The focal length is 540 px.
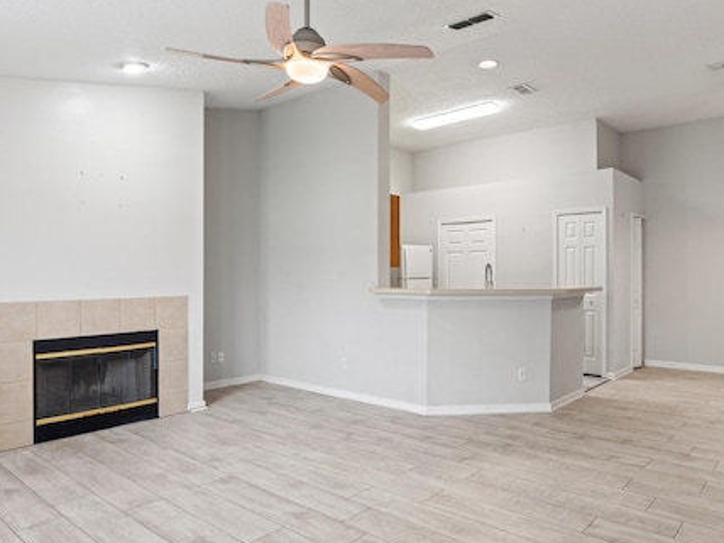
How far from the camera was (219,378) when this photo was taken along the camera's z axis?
20.6 feet

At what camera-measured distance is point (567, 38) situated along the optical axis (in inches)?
165

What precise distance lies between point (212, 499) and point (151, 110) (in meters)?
3.51

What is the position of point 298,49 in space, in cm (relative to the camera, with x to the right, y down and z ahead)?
(-35, -126, 315)

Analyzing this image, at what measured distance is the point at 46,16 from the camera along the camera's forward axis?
146 inches

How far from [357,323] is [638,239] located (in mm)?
4178

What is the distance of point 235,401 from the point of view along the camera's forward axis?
557 cm

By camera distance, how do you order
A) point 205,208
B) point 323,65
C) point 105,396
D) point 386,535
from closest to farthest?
point 386,535, point 323,65, point 105,396, point 205,208

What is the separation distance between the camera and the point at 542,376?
4.86 metres

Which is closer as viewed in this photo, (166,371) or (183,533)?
(183,533)

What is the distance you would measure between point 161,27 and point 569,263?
16.9 ft

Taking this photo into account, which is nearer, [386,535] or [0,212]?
[386,535]

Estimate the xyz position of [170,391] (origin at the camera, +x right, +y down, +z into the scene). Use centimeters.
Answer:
(-175, 111, 521)

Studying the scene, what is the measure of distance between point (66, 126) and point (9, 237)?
1018 mm

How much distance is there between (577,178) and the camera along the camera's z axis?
6585 mm

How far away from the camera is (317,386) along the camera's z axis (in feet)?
19.3

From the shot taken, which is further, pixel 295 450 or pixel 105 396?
pixel 105 396

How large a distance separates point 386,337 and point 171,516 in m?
2.63

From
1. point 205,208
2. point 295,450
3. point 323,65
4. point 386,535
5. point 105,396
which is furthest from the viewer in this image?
point 205,208

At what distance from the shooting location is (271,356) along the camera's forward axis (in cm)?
642

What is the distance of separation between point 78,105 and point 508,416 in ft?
14.9

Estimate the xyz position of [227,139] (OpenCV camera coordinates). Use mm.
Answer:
(-1502, -1495, 6361)

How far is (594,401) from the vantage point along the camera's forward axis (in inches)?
205
